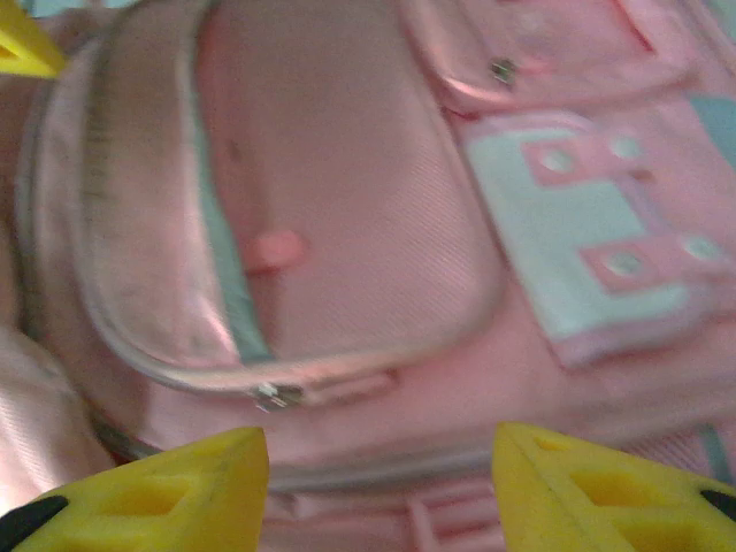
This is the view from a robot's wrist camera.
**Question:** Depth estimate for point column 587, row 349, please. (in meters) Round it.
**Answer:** 0.16 m

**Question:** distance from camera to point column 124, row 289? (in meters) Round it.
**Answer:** 0.15 m

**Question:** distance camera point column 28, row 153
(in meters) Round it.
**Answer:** 0.18 m

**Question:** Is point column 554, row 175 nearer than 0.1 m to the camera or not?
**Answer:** No

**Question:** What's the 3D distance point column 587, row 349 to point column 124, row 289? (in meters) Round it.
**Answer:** 0.16 m

